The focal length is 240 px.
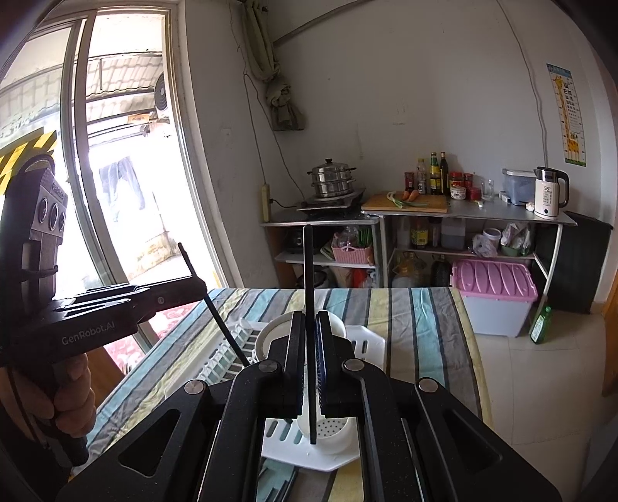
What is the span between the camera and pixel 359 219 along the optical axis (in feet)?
3.83

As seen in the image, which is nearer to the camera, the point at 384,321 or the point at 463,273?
the point at 384,321

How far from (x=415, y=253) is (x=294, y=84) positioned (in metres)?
1.47

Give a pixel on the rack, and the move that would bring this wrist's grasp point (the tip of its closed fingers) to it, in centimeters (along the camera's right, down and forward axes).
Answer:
(367, 343), offset (11.2, 12.2, 28.9)

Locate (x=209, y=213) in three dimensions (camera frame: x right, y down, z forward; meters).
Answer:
(-0.549, -0.256, 1.237)

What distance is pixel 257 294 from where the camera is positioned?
2.206 feet

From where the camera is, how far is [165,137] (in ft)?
7.33

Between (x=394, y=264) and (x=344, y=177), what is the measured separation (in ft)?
2.04

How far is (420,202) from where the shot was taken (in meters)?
1.10

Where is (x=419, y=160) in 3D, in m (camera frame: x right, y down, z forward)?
(0.690, -0.608, 1.254)

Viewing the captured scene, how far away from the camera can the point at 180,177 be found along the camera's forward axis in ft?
3.89

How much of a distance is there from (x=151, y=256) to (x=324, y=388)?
13.258 feet

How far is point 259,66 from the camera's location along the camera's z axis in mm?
1180

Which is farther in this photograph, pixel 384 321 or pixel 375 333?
pixel 384 321

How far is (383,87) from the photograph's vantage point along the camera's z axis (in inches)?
45.82

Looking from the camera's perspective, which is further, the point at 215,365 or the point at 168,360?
the point at 168,360

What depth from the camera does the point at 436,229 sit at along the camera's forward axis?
1.30 metres

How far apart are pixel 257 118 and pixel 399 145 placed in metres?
0.93
